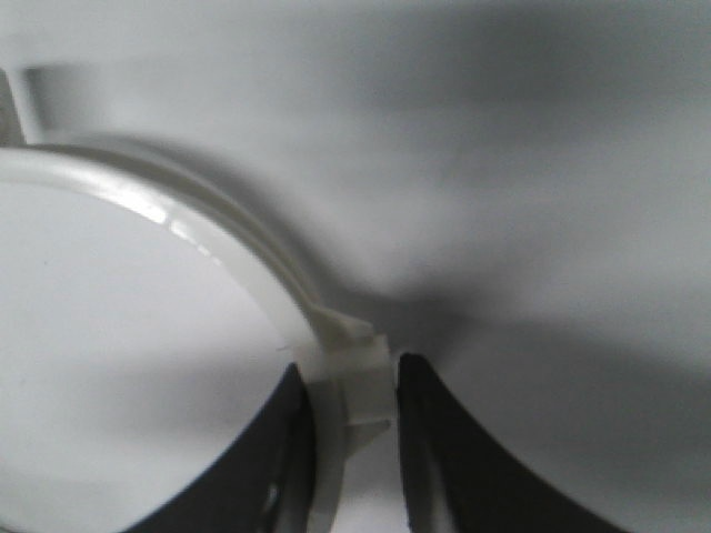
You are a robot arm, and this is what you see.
d(the spot at pixel (497,173), the spot at pixel (672,124)) (cm)	4
camera depth of the spot at pixel (676,320) (cm)	12
the spot at pixel (384,43) distance from viewpoint (cm)	11
the spot at pixel (672,124) depth from viewpoint (cm)	11
the spot at pixel (497,173) range from camera (cm)	12
the spot at pixel (607,142) camera distance (cm)	11
